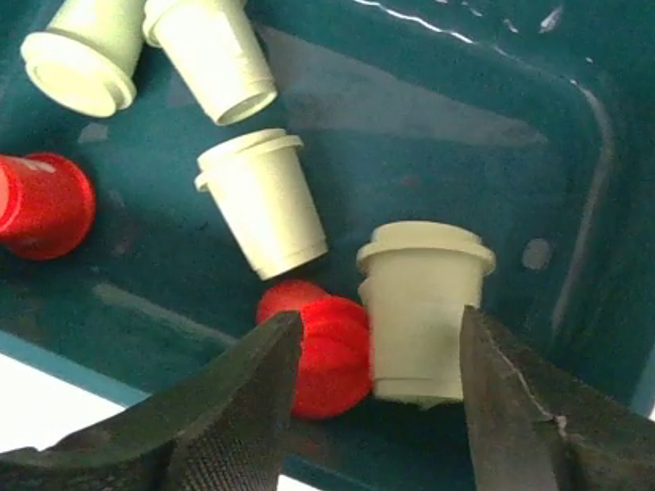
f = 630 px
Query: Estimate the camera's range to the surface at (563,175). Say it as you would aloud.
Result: Eight inches
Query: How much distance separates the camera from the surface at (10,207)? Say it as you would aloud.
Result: Eight inches
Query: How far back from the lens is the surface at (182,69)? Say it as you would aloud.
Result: Eight inches
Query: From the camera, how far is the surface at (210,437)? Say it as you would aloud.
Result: Three inches
